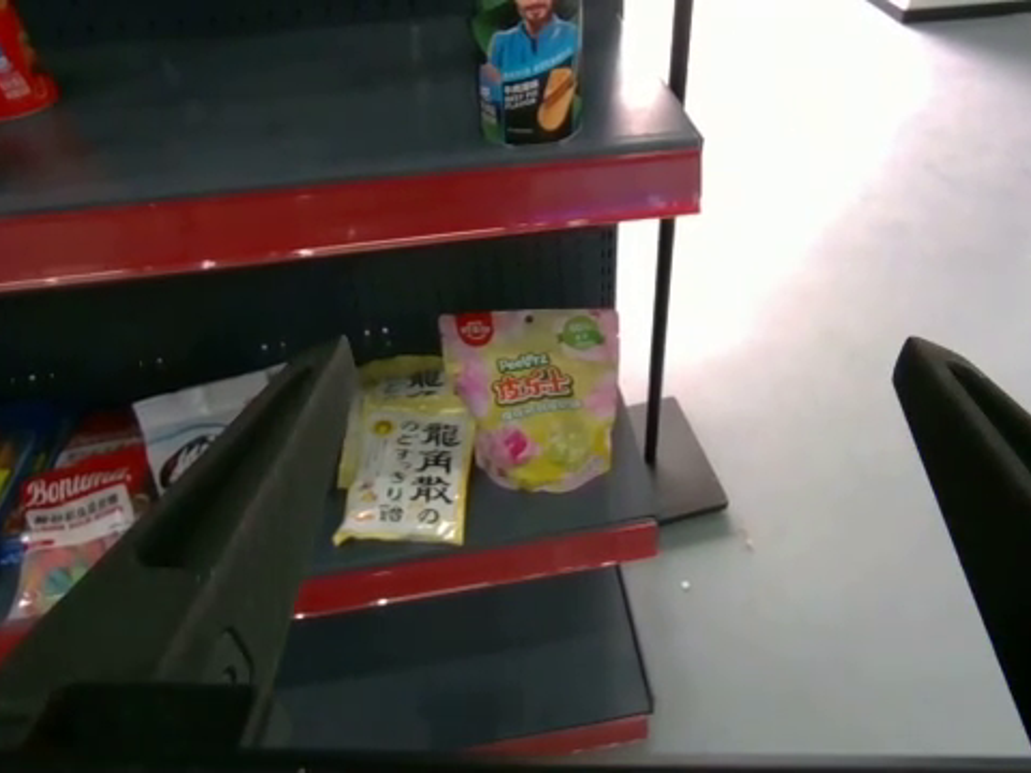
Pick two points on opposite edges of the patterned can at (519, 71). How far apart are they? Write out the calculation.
Physical size ≈ 5.6 cm
Endpoints: (480, 71), (576, 71)
Apparent size = 576 - 480 = 96 px
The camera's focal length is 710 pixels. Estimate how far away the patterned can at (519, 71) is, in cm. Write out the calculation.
Depth = focal length * physical size / apparent size = 710 * 5.6 / 96 = 41.4 cm
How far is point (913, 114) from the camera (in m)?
2.571
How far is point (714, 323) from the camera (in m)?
1.811
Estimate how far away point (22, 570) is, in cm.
69.6
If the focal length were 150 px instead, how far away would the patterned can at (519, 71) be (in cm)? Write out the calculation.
Depth = focal length * physical size / apparent size = 150 * 5.6 / 96 = 8.8 cm
